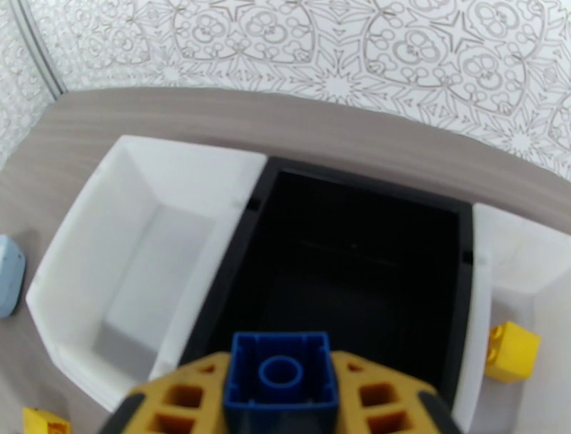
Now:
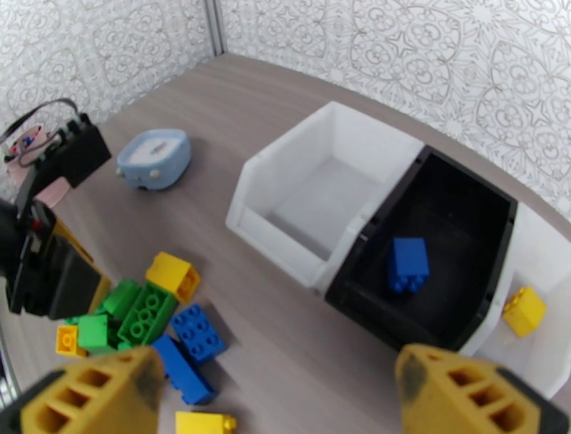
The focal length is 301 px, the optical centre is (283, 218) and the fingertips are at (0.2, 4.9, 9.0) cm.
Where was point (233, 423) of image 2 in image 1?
out of view
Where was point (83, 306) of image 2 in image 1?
out of view
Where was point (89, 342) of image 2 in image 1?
out of view
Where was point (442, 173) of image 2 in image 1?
[314, 191]
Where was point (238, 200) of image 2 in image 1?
[46, 339]
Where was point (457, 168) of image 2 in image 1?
[333, 181]
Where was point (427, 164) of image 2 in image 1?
[275, 196]
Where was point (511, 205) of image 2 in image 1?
[461, 217]
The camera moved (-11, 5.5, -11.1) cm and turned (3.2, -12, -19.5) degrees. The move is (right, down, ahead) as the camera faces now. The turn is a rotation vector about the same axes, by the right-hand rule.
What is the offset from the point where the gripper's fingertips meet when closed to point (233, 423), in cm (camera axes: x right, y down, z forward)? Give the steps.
Match in image 1: out of view, so can't triangulate
Depth by eye ~ 19.8 cm
Right of the camera ~ -4.1 cm
Down from the camera ~ 16.8 cm
Offset = (right, down, depth) - fingertips = (-4.1, 16.8, 19.8) - (0.2, 4.9, 9.0) = (-4.3, 11.9, 10.8) cm
Between the fingers? no
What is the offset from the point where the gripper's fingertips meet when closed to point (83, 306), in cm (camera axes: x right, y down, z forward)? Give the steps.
Match in image 1: out of view, so can't triangulate
Depth by eye ~ 18.4 cm
Right of the camera ~ -15.7 cm
Down from the camera ~ 6.8 cm
Offset = (right, down, depth) - fingertips = (-15.7, 6.8, 18.4) - (0.2, 4.9, 9.0) = (-15.9, 1.9, 9.4) cm
Between the fingers? no
